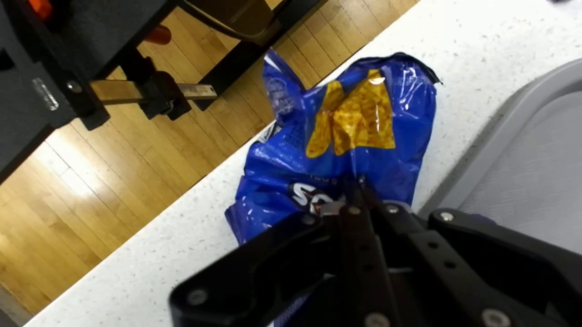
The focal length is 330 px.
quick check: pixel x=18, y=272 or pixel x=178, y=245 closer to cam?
pixel x=178, y=245
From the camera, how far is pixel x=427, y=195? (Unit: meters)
approx. 0.221m
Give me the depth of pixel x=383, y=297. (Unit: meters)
approx. 0.075m
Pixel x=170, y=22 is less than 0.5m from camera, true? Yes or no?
no
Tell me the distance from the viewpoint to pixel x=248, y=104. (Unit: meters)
approx. 1.067m
